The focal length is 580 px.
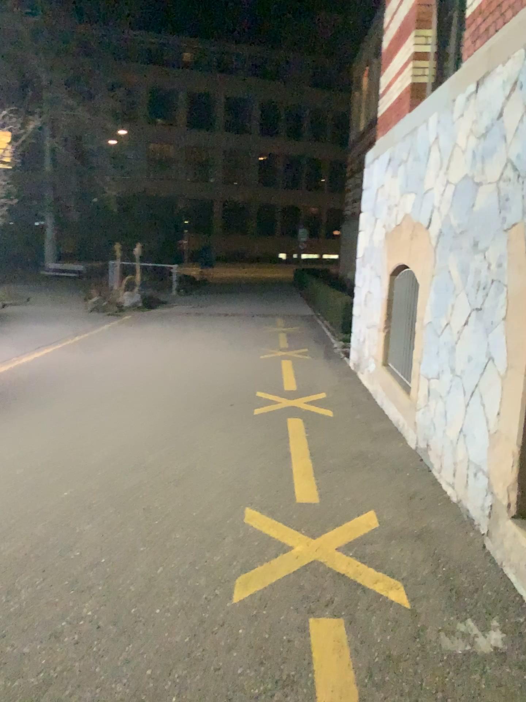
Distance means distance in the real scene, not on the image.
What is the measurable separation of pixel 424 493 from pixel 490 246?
162cm

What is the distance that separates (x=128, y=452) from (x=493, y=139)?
3310mm

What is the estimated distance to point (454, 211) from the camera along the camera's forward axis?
388 cm

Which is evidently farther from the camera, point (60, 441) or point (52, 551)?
point (60, 441)

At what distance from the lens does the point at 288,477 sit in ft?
13.4

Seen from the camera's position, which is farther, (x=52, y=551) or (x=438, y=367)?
(x=438, y=367)

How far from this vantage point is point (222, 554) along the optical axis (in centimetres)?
299

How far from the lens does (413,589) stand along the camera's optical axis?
270cm

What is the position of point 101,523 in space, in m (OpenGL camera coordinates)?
(-0.92, -1.03, -3.32)

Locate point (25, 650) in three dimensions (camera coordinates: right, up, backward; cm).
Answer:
(-93, -120, -227)

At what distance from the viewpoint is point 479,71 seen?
3.59 m

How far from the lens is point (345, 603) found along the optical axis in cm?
257

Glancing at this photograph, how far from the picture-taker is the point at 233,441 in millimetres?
4812

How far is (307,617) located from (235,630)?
316 mm

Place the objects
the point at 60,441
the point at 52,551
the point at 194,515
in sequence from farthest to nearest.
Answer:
the point at 60,441, the point at 194,515, the point at 52,551

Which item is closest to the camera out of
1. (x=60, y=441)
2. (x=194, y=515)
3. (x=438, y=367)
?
(x=194, y=515)

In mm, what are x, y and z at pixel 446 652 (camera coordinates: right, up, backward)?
(725, -1214, -2277)

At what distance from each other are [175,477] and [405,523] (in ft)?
5.22

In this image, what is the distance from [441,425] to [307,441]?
1.14 meters

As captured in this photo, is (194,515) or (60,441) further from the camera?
(60,441)

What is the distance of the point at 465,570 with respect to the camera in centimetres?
285

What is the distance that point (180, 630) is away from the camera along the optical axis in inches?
94.0

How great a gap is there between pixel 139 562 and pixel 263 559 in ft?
2.03
